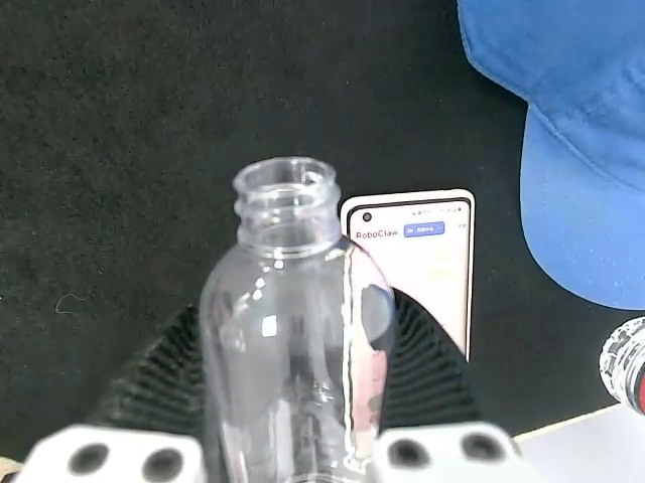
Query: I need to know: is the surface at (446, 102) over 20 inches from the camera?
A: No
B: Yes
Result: A: No
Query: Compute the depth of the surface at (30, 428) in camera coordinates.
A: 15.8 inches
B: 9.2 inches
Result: B: 9.2 inches
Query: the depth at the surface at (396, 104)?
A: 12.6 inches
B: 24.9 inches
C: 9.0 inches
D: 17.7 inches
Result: C: 9.0 inches
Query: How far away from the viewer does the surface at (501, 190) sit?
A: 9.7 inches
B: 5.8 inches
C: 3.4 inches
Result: A: 9.7 inches
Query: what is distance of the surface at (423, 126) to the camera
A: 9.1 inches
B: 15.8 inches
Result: A: 9.1 inches
